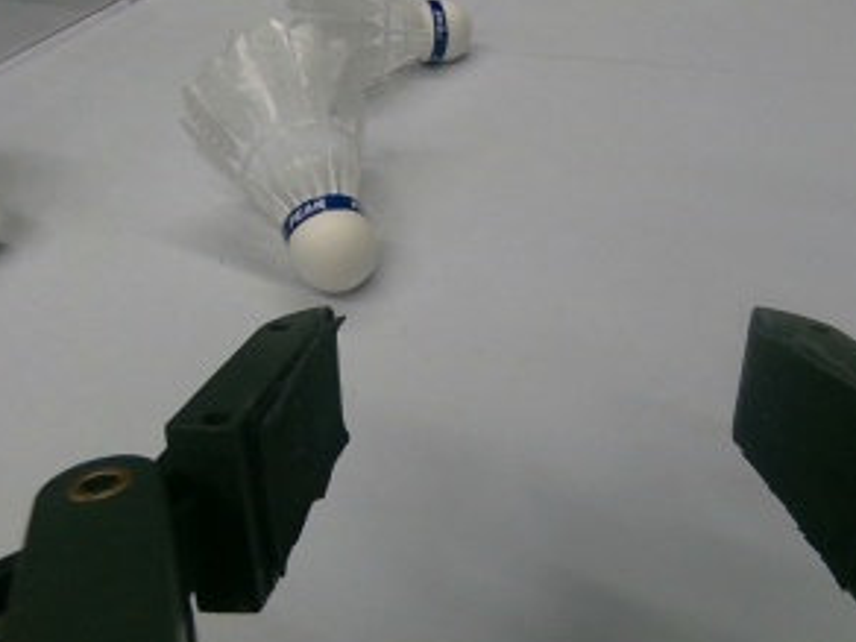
Length of the white plastic shuttlecock at pixel [277, 92]?
A: 6.9 centimeters B: 16.1 centimeters C: 10.5 centimeters
A
the depth at the white plastic shuttlecock at pixel [277, 92]?
A: 9.7 centimeters B: 19.1 centimeters
B
how wide is the white plastic shuttlecock at pixel [277, 92], more than 10 centimeters?
A: No B: Yes
A
